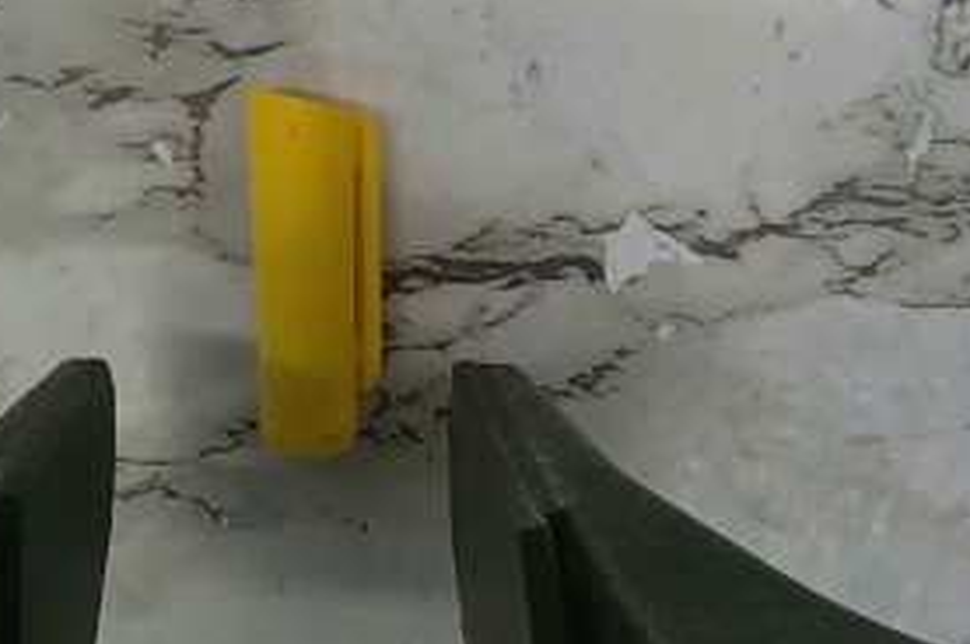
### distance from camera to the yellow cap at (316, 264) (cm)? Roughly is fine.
15 centimeters

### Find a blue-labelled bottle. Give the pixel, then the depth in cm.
I'd need a view that shows the blue-labelled bottle, and this one doesn't.

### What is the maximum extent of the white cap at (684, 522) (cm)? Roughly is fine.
There isn't a white cap in this view.

